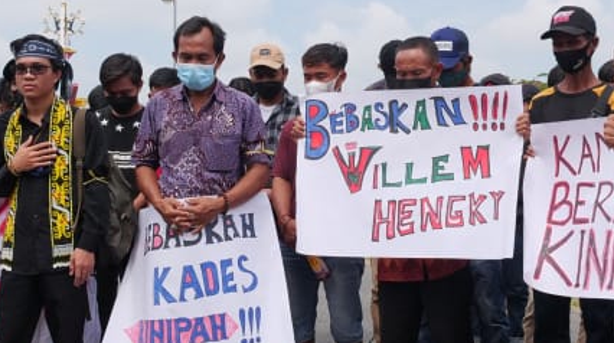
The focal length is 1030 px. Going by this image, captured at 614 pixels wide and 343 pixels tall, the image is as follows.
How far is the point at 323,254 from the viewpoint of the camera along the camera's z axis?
5622 millimetres

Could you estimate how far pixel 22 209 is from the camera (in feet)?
18.2

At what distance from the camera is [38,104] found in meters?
5.60

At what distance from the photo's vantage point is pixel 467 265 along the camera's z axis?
214 inches

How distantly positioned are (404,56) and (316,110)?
57 centimetres

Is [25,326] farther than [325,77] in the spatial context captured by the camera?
No

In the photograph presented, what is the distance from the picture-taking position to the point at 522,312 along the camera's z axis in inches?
283

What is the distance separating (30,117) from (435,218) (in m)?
2.26

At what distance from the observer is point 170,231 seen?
5.68 meters

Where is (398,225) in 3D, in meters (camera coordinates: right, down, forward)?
(0.49, 0.29, 5.54)

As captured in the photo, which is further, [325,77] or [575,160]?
[325,77]

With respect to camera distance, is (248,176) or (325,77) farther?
(325,77)

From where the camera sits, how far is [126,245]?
568 centimetres

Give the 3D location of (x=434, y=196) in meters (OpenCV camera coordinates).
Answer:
(0.69, 0.14, 5.60)

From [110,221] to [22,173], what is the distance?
0.53 metres

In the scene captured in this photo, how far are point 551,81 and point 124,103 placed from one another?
9.28 feet

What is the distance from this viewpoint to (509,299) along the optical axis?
7.11 metres

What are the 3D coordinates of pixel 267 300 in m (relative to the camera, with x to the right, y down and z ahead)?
(-0.21, 0.70, 5.57)

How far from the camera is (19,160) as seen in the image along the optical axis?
18.0 ft

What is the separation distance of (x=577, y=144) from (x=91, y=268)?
2677mm

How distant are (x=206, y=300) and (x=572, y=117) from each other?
2.24 meters
